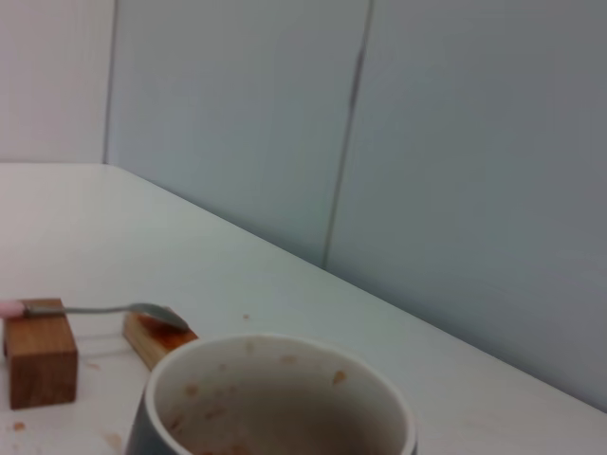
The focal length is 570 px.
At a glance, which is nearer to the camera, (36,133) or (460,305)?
(460,305)

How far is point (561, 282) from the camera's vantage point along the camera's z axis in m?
0.416

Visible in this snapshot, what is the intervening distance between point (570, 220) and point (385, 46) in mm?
210

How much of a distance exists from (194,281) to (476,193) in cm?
23.6

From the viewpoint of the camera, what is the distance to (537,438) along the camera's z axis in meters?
0.341

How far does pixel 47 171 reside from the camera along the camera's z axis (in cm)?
71.9

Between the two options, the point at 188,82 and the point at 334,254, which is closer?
the point at 334,254

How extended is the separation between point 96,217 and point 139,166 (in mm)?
207

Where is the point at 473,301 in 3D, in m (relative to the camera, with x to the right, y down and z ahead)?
(0.131, 0.059, 0.462)

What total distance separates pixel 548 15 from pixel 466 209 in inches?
5.91

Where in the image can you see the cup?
[276,399]

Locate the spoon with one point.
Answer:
(96, 309)

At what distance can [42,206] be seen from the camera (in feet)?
1.907

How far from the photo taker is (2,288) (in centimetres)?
39.2

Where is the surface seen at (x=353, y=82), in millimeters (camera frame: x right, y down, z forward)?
(39, -133, 522)

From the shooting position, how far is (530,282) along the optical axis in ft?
1.413

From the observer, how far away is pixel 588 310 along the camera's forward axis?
1.331 feet

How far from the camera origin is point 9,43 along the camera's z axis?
2.247 ft

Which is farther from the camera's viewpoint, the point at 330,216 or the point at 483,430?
the point at 330,216
